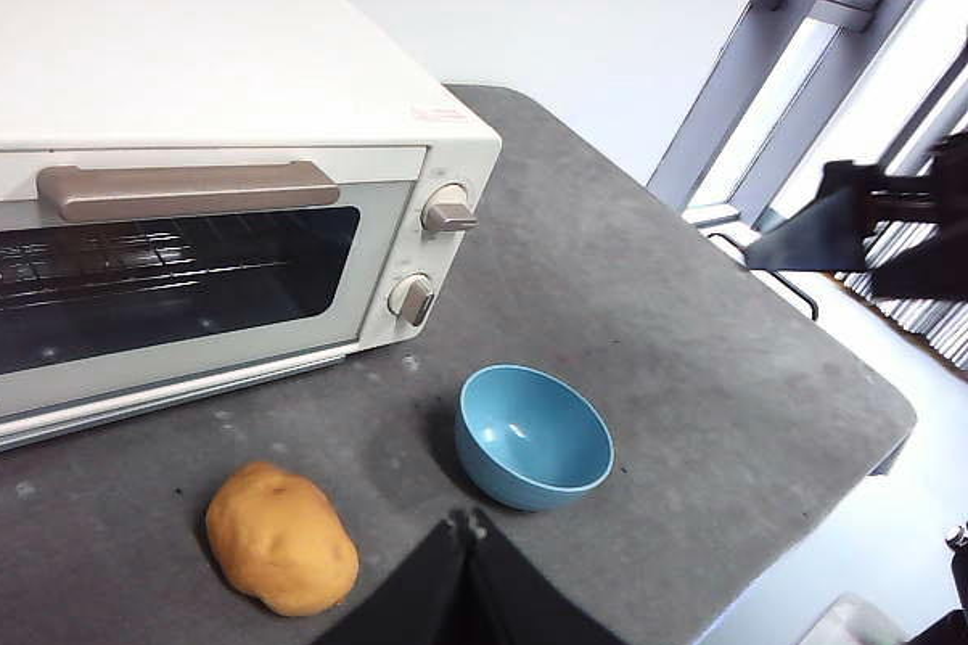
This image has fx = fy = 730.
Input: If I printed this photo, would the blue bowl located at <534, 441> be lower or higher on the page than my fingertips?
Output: higher
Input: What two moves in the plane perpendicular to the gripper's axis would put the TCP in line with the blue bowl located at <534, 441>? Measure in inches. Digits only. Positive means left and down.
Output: -2.1, 6.6
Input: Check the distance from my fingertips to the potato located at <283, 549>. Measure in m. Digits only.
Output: 0.275
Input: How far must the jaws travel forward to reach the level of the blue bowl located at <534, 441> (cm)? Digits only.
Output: 40.9
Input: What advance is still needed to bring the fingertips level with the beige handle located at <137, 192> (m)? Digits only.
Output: 0.214
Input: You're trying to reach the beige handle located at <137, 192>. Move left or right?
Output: left
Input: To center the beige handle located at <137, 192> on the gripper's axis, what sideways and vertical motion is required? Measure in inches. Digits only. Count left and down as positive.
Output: 5.5, -1.5
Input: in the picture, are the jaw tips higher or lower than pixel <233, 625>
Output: higher
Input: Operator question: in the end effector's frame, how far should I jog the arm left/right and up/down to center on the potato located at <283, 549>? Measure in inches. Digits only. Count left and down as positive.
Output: 3.7, 5.5
